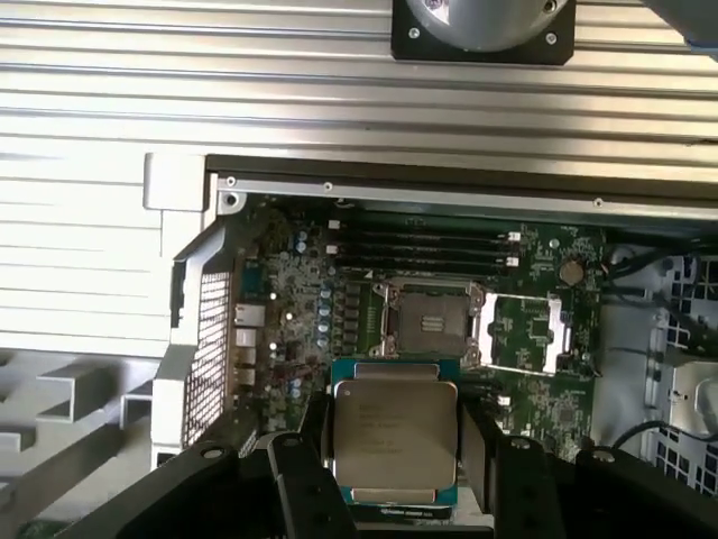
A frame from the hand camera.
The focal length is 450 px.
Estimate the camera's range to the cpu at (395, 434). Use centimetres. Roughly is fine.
15 cm.
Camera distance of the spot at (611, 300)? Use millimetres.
393 mm.
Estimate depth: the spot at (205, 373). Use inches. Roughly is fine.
11 in.
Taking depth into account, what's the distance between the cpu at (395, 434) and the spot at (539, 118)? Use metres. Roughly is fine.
0.33 m.
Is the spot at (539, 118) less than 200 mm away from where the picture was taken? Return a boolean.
False
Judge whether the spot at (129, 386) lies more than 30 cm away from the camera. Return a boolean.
True
